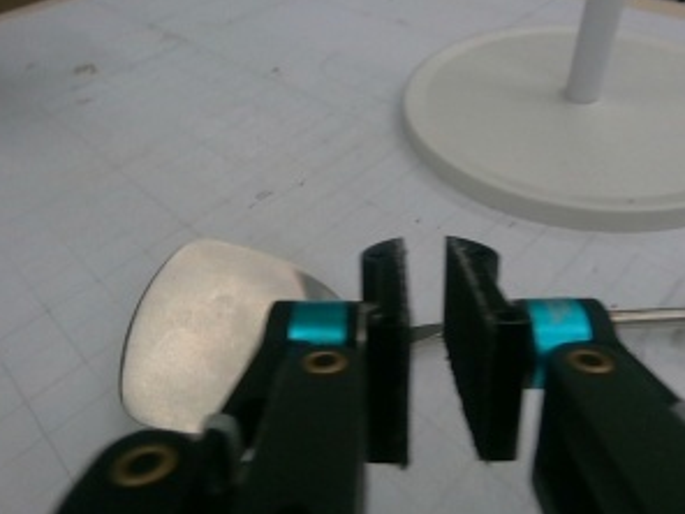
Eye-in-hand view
Question: Work out how far point (68, 413) is from the camera's viewpoint. I need it in millimeters.
Answer: 191 millimeters

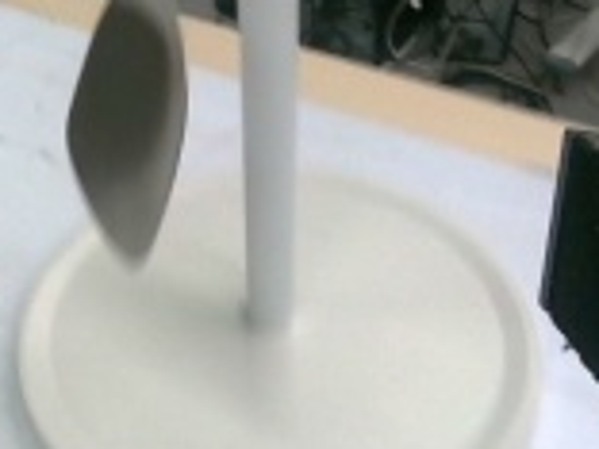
Question: Work out how far point (335, 401) is from the camera's viewpoint. I need it in millimeters.
Answer: 319 millimeters

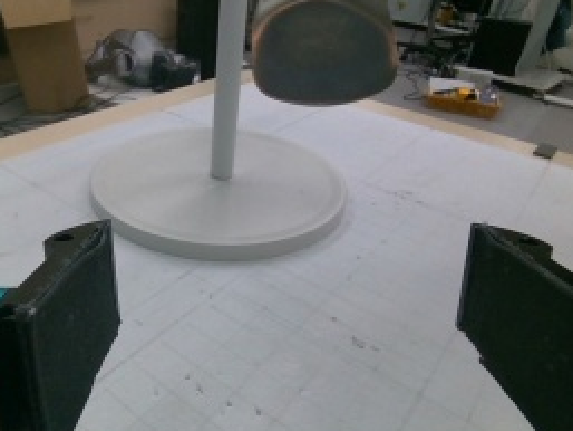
Question: Work out how far point (81, 34) is from the camera's viewpoint. I need it in millimeters.
Answer: 2759 millimeters

